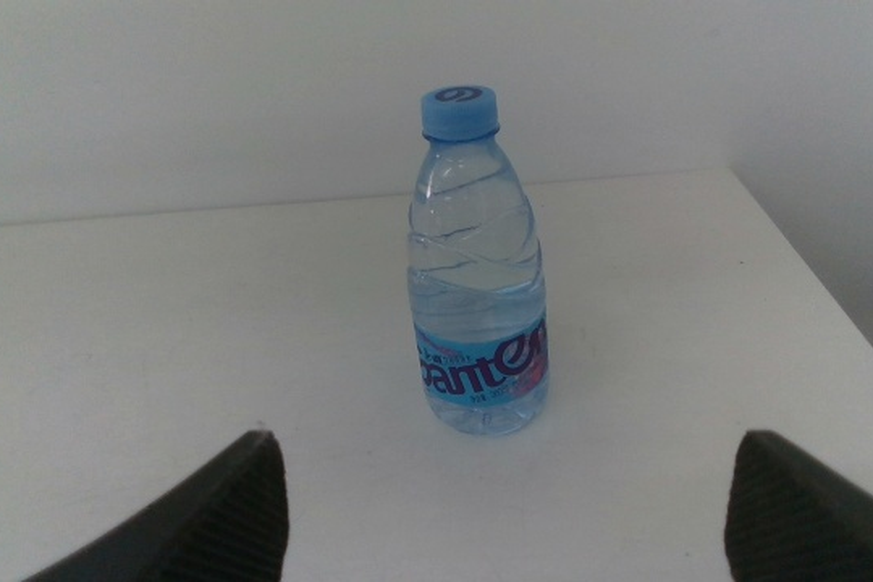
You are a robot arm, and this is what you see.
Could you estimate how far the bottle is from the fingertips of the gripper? 20.3 cm, roughly.
